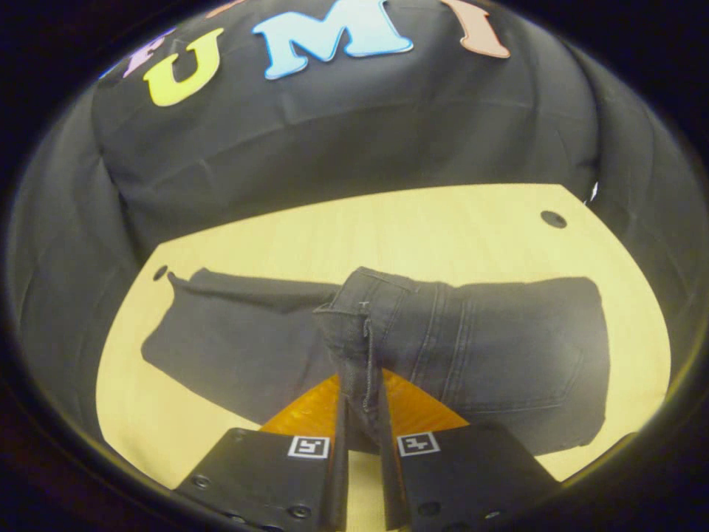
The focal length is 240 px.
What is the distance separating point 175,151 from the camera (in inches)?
13.21

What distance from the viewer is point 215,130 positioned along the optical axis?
0.360 metres

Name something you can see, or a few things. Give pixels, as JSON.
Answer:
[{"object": "pale wooden table", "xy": [418, 229]}]

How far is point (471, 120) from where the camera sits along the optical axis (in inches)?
13.89

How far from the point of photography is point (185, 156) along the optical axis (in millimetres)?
354

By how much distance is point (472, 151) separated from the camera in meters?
0.388
